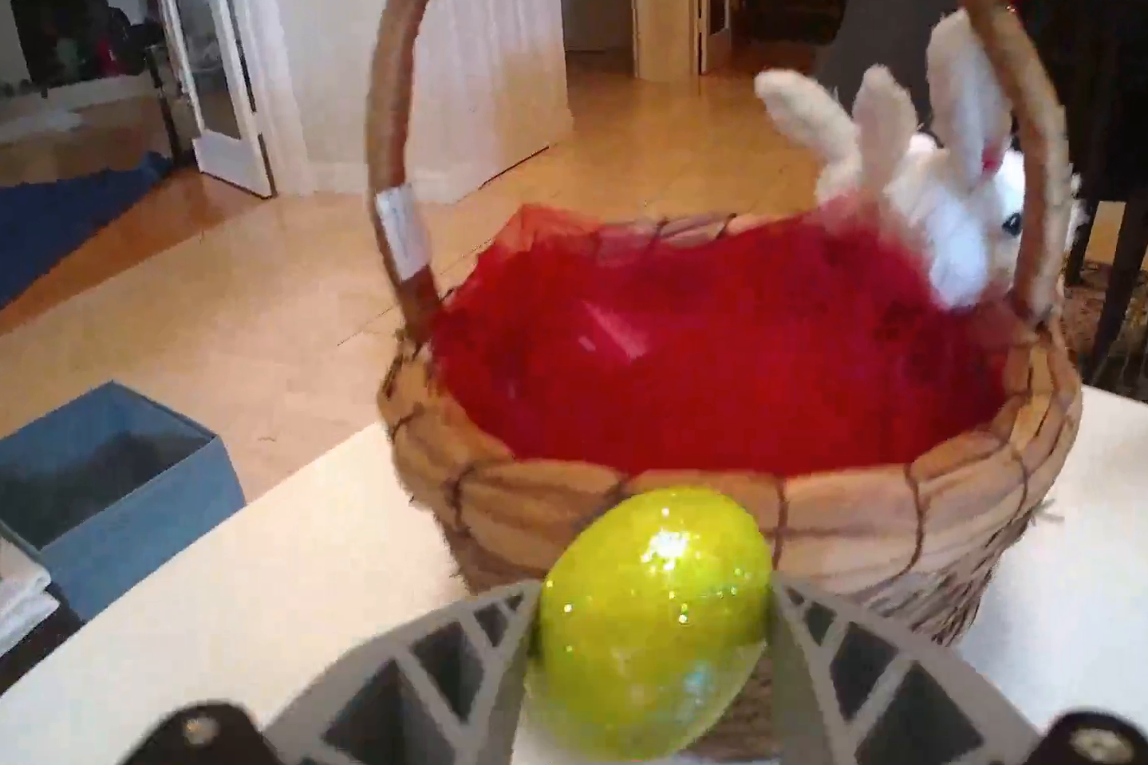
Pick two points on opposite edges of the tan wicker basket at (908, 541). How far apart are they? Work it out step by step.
True size ≈ 22.6 cm
Edge pixels: (368, 151), (1065, 230)
Apparent size = √((1065 − 368)² + (230 − 151)²) = 701 px
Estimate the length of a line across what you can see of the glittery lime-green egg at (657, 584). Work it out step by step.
True size ≈ 4.2 cm
Edge pixels: (630, 758), (673, 488)
Apparent size = √((673 − 630)² + (758 − 488)²) = 273 px
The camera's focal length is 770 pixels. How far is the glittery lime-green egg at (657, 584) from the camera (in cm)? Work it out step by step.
Distance = focal length × true size ÷ apparent size = 770 × 4.2 ÷ 273 = 11.8 cm
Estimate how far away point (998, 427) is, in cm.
22.1
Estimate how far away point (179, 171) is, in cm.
364.2
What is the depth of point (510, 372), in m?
0.285
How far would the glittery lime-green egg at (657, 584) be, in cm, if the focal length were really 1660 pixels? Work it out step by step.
Distance = focal length × true size ÷ apparent size = 1660 × 4.2 ÷ 273 = 25.5 cm
